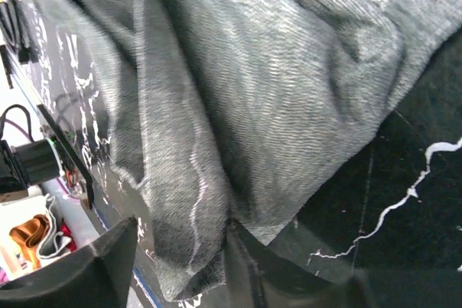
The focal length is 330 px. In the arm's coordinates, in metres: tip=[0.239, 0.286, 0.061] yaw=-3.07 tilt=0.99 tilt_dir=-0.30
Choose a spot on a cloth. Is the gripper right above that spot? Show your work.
Cloth: pixel (254, 85)
Spot straight below the gripper: (252, 191)
Error right in the picture ~ 0.016 m
Error up in the picture ~ 0.062 m
Picture right, in the arm's axes = (cos(yaw), sin(yaw)) = (cos(-3.07), sin(-3.07)) = (-0.997, -0.072)
Picture up, in the arm's axes = (-sin(yaw), cos(yaw)) = (0.072, -0.997)
Move = error right * picture right + error up * picture up = 0.016 * (-0.997, -0.072) + 0.062 * (0.072, -0.997) = (-0.011, -0.063) m
New position = tip + move = (0.239, 0.286) + (-0.011, -0.063) = (0.228, 0.223) m
Length of the move = sqrt((-0.011)**2 + (-0.063)**2) = 0.064 m
Lined up (within 0.02 m)? 0.064 >= 0.02, so no
